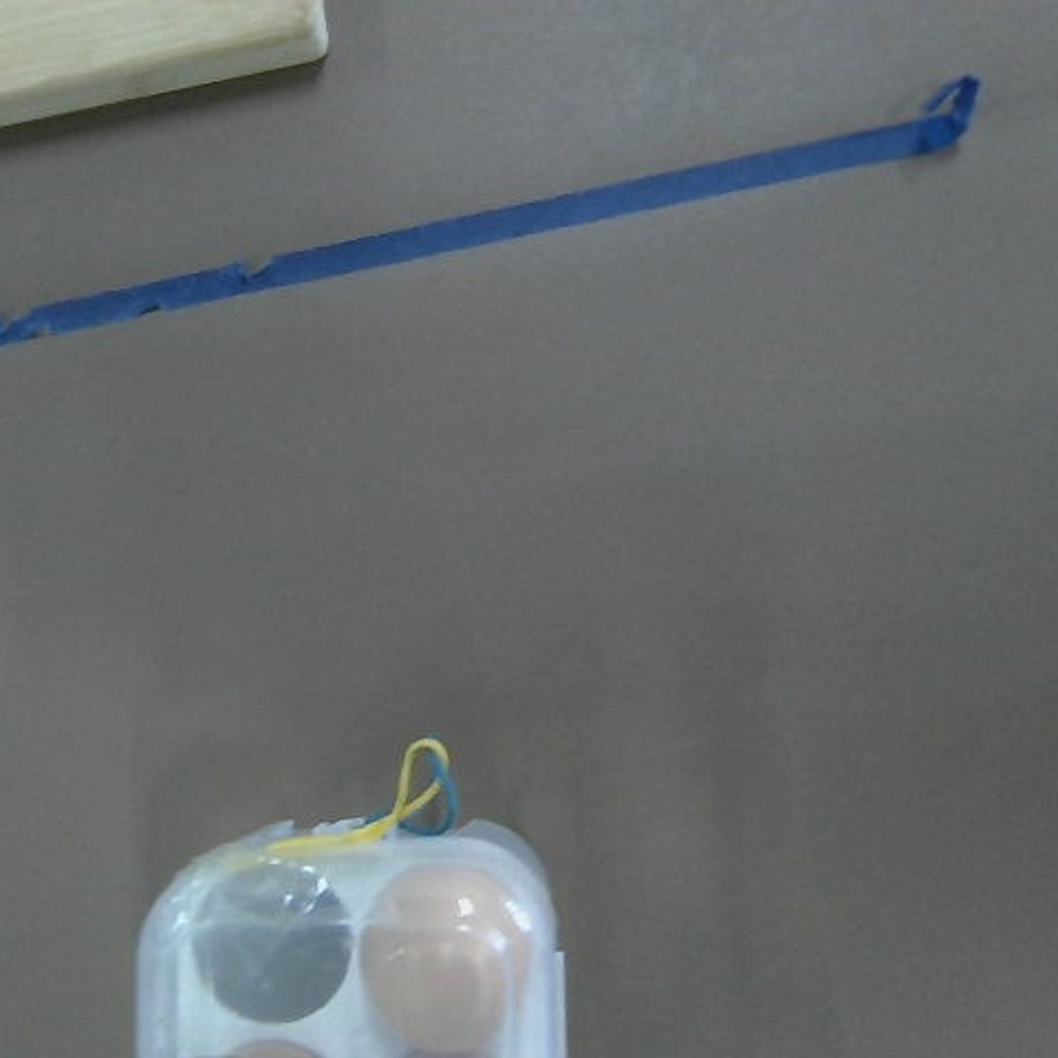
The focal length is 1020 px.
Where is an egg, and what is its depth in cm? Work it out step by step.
Pixel: (459, 975)
Opposite edges: (362, 961), (527, 961)
Apparent size = 527 - 362 = 165 px
True size ~ 4.1 cm
Depth = focal length * true size / apparent size = 1020 * 4.1 / 165 = 25.3 cm
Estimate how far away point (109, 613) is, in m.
0.315
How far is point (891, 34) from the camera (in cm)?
30.0
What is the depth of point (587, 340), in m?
0.304
